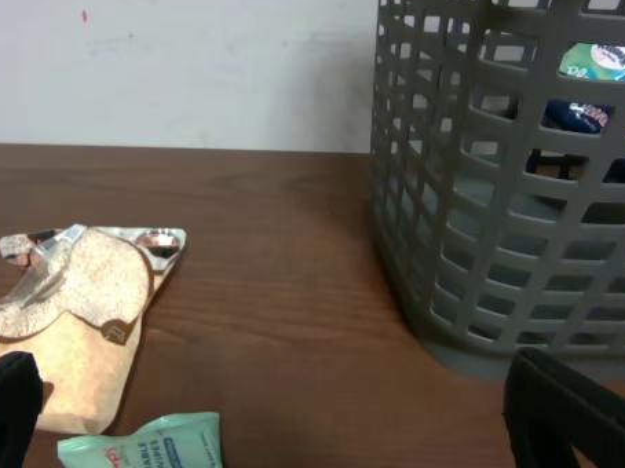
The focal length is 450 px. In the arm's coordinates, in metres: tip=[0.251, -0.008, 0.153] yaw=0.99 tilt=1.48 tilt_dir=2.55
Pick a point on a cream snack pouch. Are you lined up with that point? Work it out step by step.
Cream snack pouch: at (65, 318)
Going straight down, the gripper lands: below the picture
Gap right in the picture ≈ -0.123 m
Gap up in the picture ≈ 0.164 m
Picture right, in the arm's axes = (cos(yaw), sin(yaw)) = (cos(0.99), sin(0.99)) = (0.549, 0.836)
Picture up, in the arm's axes = (-sin(yaw), cos(yaw)) = (-0.836, 0.549)
Move = gap right × picture right + gap up × picture up = -0.123 × (0.549, 0.836) + 0.164 × (-0.836, 0.549) = (-0.205, -0.013) m
Target = tip + move = (0.251, -0.008) + (-0.205, -0.013) = (0.046, -0.021) m
Length of the move = √((-0.205)² + (-0.013)²) = 0.205 m
Lined up (within 0.02 m)? 0.205 ≥ 0.02, so no
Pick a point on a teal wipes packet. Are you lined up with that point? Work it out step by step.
Teal wipes packet: at (175, 442)
Going straight down, the gripper lands: below the picture
Gap right in the picture ≈ -0.033 m
Gap up in the picture ≈ 0.070 m
Picture right, in the arm's axes = (cos(yaw), sin(yaw)) = (cos(0.99), sin(0.99)) = (0.549, 0.836)
Picture up, in the arm's axes = (-sin(yaw), cos(yaw)) = (-0.836, 0.549)
Move = gap right × picture right + gap up × picture up = -0.033 × (0.549, 0.836) + 0.070 × (-0.836, 0.549) = (-0.077, 0.011) m
Target = tip + move = (0.251, -0.008) + (-0.077, 0.011) = (0.174, 0.003) m
Length of the move = √((-0.077)² + 0.011²) = 0.078 m
Lined up (within 0.02 m)? 0.078 ≥ 0.02, so no
